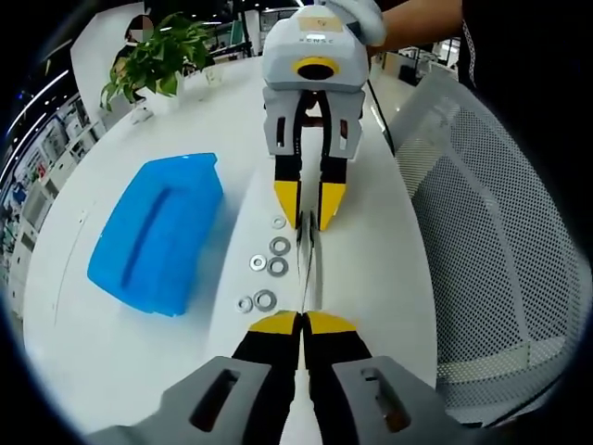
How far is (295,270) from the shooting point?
0.168 meters

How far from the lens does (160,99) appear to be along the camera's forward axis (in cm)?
41.3

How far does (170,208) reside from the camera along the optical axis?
209 mm

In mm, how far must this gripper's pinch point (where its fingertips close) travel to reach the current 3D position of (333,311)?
40

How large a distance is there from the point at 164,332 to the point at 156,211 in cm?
15.3

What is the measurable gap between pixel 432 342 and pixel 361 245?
4.70 inches

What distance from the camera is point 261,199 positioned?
0.705 feet

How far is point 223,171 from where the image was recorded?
0.811ft

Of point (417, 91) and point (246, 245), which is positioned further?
point (417, 91)

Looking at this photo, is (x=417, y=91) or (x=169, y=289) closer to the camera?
(x=169, y=289)

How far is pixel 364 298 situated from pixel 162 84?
65.7cm

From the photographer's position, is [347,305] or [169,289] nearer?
[169,289]

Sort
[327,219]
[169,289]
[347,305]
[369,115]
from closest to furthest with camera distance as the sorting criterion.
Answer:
[169,289] < [347,305] < [327,219] < [369,115]

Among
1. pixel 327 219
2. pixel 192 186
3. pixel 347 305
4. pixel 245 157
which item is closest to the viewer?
pixel 347 305

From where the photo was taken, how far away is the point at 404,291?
5.98 inches

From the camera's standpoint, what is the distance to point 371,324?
138 millimetres

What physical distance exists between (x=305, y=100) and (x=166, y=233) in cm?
20.0

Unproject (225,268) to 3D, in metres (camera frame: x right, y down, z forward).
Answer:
(-0.069, 0.041, 0.168)

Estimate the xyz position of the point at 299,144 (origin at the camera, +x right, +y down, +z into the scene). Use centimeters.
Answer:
(-0.1, -6.7, 15.5)

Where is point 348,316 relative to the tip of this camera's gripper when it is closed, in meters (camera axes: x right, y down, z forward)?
(0.036, 0.017, 0.028)

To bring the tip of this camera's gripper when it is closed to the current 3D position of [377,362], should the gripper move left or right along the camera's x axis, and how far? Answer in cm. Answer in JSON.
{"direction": "right", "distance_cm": 2.3}

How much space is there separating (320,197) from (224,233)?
10.3 centimetres

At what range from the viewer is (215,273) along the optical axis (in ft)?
0.541

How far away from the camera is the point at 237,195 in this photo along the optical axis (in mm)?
220

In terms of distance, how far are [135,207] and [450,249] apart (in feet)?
1.270

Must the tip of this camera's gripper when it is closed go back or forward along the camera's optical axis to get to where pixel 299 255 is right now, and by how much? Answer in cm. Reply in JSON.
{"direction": "forward", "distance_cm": 6.0}

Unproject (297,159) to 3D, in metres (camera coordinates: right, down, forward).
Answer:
(-0.002, -0.052, 0.155)
